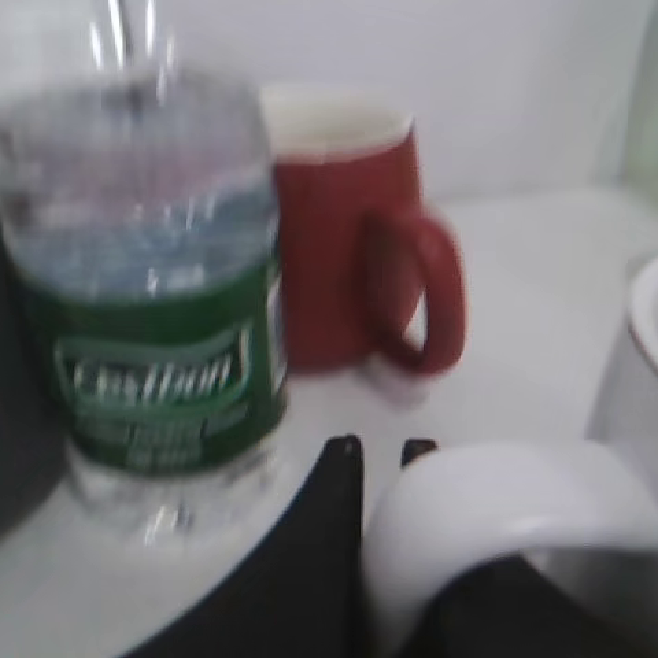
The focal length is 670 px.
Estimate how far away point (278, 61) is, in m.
0.30
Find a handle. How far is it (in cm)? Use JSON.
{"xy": [448, 531], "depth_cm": 6.9}
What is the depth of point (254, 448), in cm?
17.1
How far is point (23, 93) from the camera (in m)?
0.13
